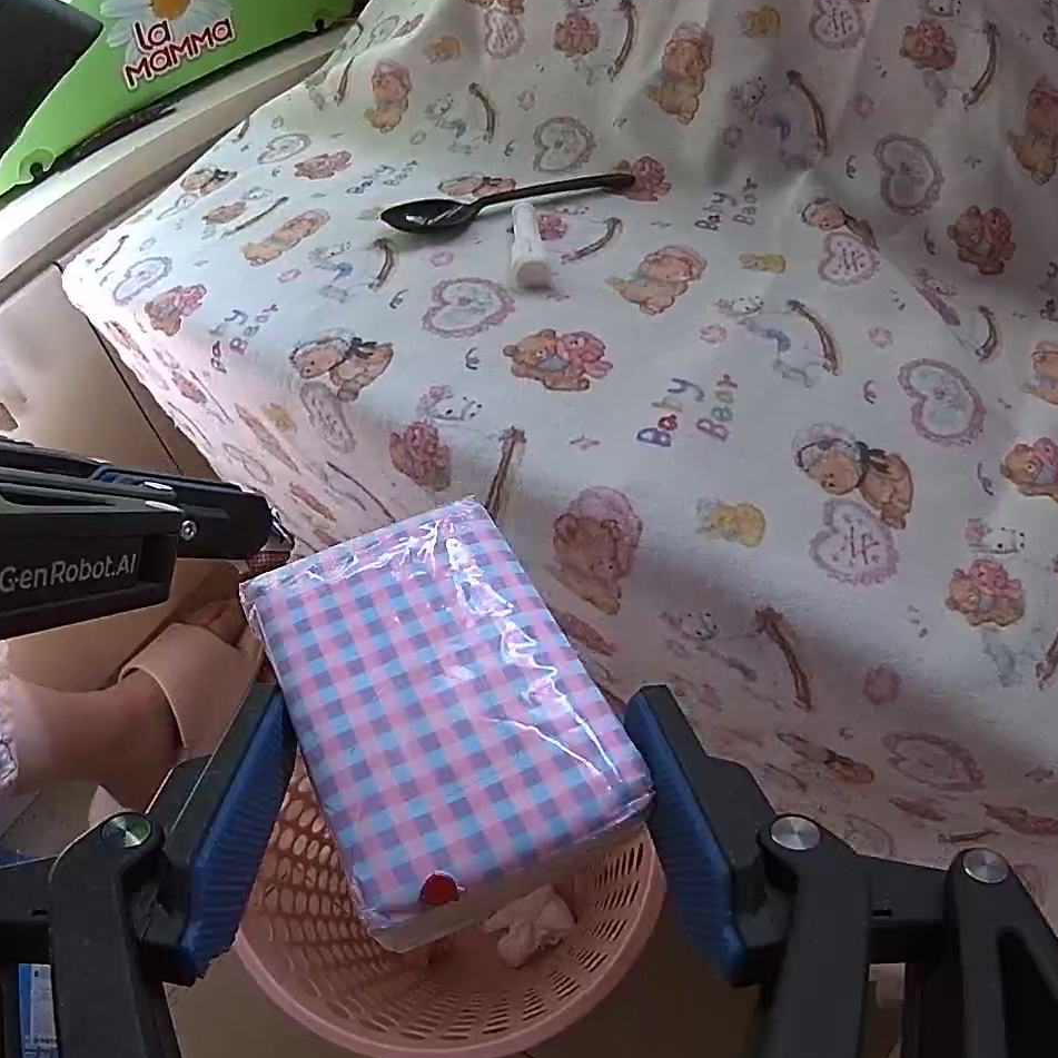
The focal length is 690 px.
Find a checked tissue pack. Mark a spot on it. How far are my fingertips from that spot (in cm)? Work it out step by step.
Where the fingertips would meet: pixel (466, 708), depth ~ 12.9 cm
Checked tissue pack: pixel (464, 752), depth ~ 10.1 cm
Ahead = object depth - fingertip depth = 10.1 - 12.9 = -2.8 cm
Right of the fingertips ~ -0.1 cm
Down from the fingertips ~ -0.1 cm
Total distance = sqrt(ahead**2 + right**2 + down**2) = sqrt((-2.8)**2 + (-0.1)**2 + (-0.1)**2) = 2.8 cm
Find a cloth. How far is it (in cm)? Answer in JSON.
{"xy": [885, 431], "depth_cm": 17.9}
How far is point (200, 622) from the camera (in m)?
0.609
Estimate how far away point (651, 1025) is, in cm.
39.1
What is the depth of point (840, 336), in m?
0.206
